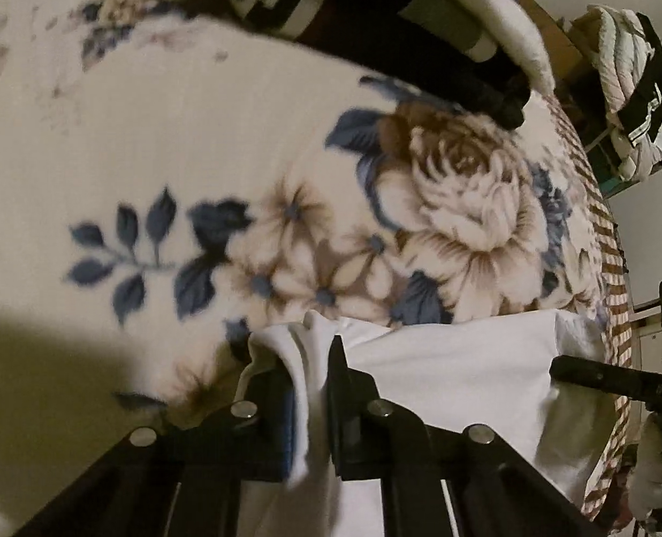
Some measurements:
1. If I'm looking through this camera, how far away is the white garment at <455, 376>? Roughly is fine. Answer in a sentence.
It's roughly 6 inches from the lens.
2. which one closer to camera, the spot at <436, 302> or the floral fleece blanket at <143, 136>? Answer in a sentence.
The nearer one is the floral fleece blanket at <143, 136>.
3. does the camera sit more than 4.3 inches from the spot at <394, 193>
yes
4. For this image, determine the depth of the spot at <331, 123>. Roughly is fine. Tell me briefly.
Roughly 7 inches.
